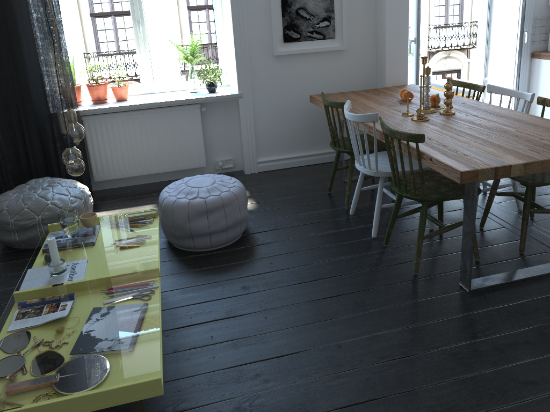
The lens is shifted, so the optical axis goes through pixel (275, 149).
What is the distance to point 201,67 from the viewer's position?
15.1ft

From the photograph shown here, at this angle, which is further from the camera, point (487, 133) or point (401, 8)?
point (401, 8)

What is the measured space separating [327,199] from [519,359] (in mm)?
1931

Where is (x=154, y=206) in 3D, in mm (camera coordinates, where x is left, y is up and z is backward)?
(979, -460, -3839)

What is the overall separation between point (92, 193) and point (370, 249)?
244 centimetres

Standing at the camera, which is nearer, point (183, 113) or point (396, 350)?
point (396, 350)

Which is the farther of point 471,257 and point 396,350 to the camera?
point 471,257

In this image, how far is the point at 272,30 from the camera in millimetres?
4147

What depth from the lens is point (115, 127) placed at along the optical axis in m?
4.09

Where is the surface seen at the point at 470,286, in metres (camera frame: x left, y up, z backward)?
(-1.01, -0.71, -2.45)

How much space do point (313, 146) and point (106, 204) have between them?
1950 mm

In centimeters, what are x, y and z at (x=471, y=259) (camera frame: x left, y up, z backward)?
(-100, -56, -240)

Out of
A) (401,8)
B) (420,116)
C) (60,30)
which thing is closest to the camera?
(420,116)

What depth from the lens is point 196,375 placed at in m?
2.02

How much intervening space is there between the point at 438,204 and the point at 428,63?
1175 cm

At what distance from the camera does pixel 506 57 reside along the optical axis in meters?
14.2

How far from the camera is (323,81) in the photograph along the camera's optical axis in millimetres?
4411

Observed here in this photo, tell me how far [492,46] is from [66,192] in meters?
15.0

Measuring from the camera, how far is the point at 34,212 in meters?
3.14

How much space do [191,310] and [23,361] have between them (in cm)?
927

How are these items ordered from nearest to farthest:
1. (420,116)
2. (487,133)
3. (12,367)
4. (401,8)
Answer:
(487,133)
(420,116)
(401,8)
(12,367)

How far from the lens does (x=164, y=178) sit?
4409mm

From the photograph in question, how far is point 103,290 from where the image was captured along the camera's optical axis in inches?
398
